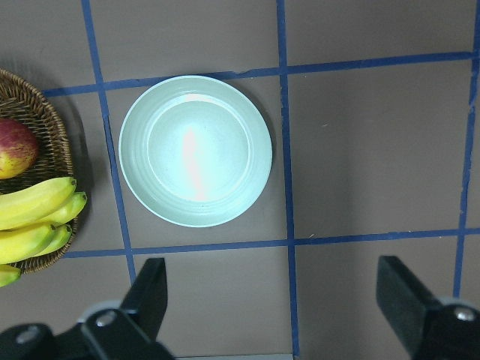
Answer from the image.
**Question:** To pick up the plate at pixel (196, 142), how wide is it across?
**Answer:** 20 centimetres.

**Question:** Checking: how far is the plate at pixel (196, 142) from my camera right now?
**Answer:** 46 centimetres.

